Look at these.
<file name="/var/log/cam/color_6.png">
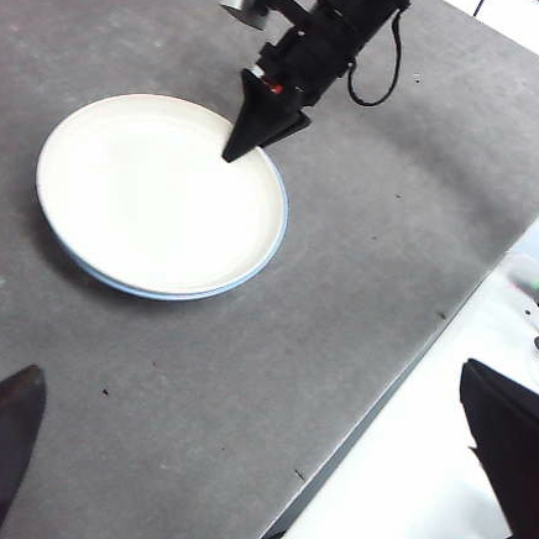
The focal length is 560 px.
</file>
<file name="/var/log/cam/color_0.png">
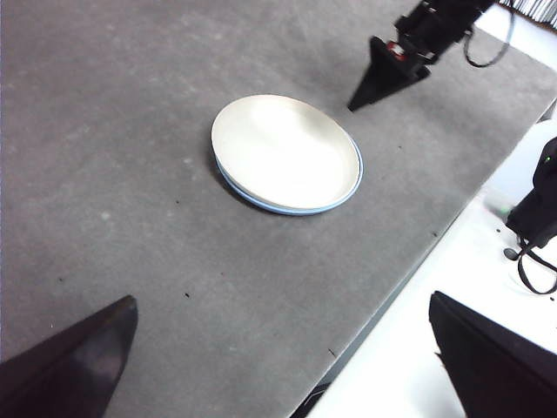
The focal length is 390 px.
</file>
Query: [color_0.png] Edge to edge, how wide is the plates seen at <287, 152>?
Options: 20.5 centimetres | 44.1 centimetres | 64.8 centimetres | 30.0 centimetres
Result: 20.5 centimetres
